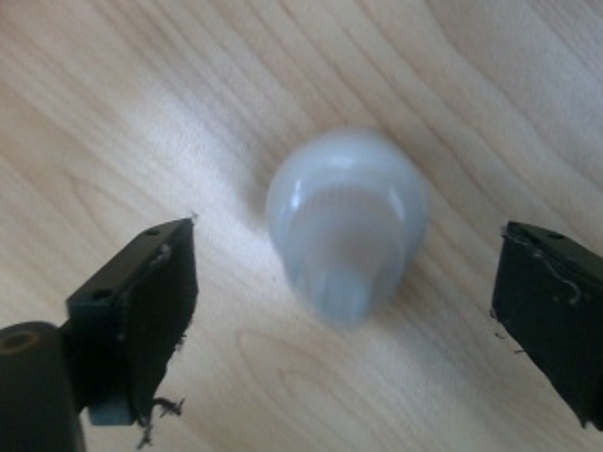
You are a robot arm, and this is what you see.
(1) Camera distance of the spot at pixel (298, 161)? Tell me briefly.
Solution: 5 in from the camera.
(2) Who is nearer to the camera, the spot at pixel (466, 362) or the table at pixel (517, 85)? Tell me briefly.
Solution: Looks like the table at pixel (517, 85).
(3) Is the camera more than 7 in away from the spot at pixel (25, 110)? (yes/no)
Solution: No.
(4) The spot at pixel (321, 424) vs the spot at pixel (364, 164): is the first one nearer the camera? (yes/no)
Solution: No.
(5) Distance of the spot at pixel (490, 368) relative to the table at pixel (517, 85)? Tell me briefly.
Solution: Looks like 4 in.
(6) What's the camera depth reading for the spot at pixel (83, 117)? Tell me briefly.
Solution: About 5 in from the camera.
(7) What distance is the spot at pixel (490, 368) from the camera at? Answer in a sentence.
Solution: Its depth is about 5 in.
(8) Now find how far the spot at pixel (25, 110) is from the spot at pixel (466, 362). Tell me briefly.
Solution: About 7 in.
